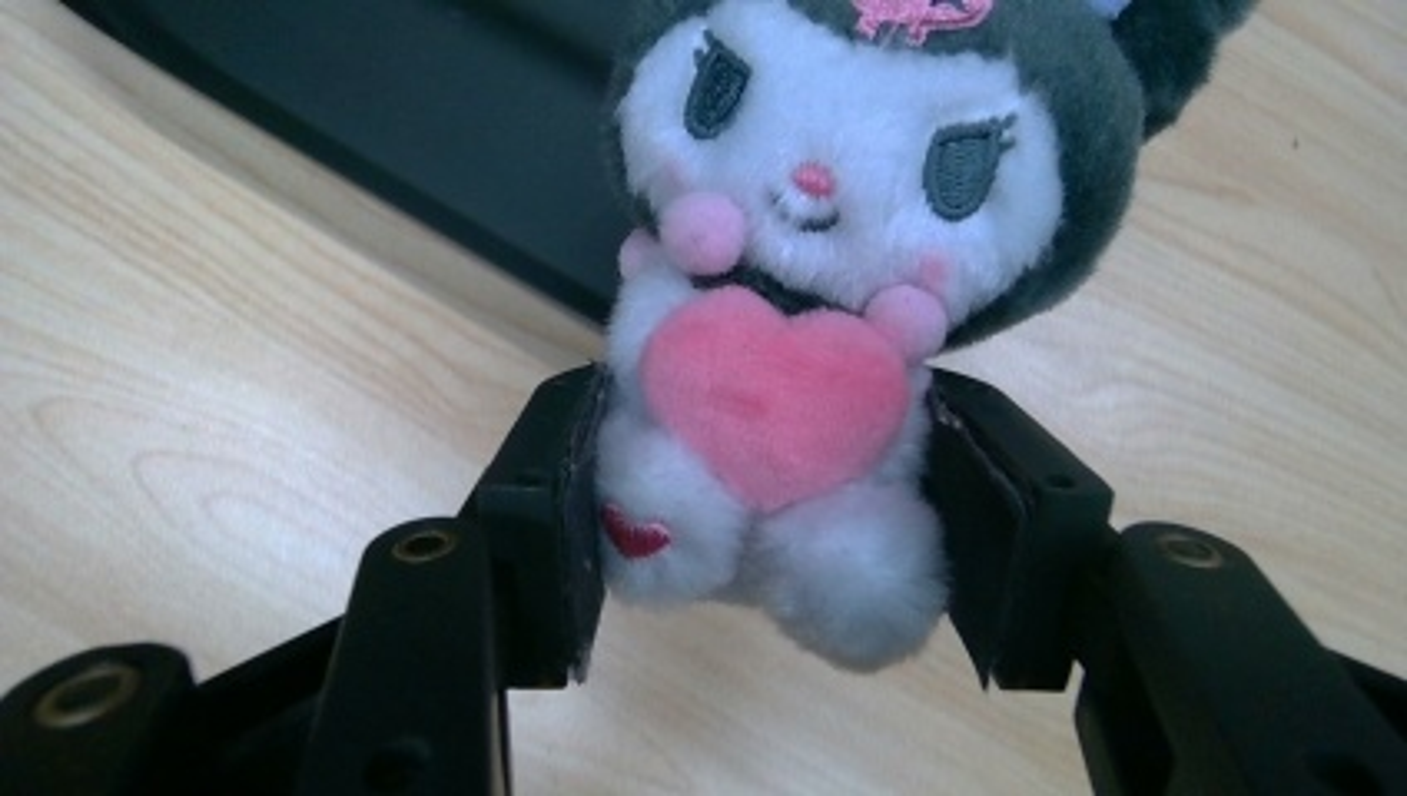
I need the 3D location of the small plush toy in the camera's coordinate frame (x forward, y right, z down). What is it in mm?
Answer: 72, 17, -25
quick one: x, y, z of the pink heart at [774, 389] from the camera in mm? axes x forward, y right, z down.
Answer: 71, 7, -1
